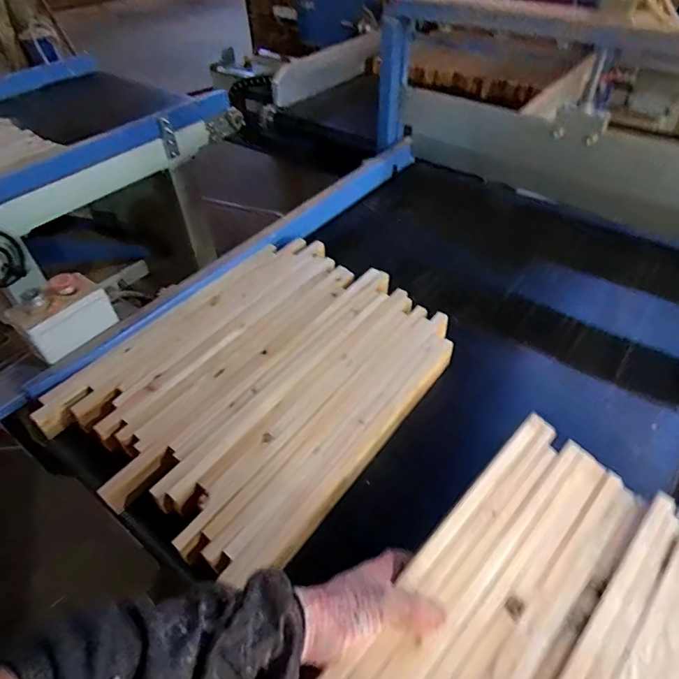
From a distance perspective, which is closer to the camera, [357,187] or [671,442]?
[671,442]

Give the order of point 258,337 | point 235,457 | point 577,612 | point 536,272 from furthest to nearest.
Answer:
point 536,272
point 258,337
point 235,457
point 577,612

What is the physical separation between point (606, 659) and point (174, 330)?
71.0 cm

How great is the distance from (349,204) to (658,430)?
0.775 m

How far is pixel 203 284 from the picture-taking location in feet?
2.804

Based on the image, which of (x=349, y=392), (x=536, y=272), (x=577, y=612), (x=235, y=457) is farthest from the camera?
(x=536, y=272)

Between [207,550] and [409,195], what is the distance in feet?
2.990

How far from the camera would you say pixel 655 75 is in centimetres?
171.6

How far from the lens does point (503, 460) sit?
0.587 meters

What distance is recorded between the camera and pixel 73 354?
0.743 m

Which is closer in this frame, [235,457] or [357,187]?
[235,457]

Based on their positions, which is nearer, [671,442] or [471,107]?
[671,442]

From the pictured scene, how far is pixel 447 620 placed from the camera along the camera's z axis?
466mm

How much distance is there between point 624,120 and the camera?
1.900m

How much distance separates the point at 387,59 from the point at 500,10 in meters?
1.079

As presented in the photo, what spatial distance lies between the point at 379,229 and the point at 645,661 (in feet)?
2.771

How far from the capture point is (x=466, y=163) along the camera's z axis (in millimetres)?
1372

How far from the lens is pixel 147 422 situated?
0.659 meters

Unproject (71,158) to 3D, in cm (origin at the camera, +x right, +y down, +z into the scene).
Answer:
(-73.8, -49.9, 127.5)

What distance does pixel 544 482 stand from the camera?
575 millimetres

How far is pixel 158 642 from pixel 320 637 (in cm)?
14.4

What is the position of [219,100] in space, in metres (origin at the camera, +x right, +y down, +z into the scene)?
(-0.421, -0.838, 1.626)

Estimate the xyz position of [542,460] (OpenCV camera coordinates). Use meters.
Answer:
(0.260, 0.155, 0.594)
